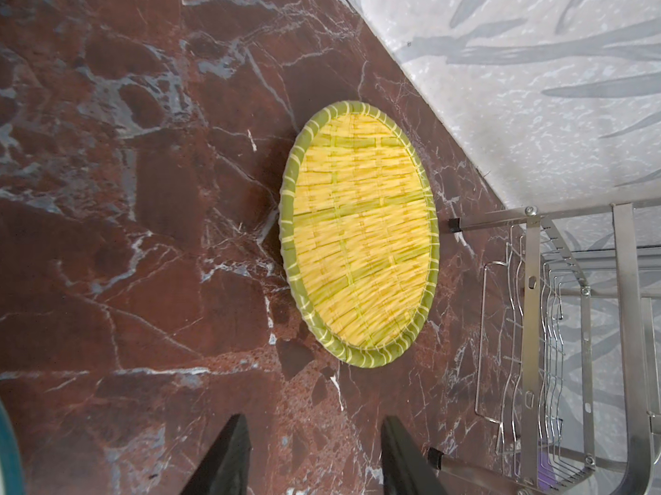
How far forward must the end effector still travel before its fingertips draw even with the small yellow plate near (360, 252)?
a) 33.3 centimeters
b) 15.5 centimeters
c) 7.2 centimeters
Answer: b
Left or right of the gripper: the small yellow plate?
a) left
b) right
Answer: b
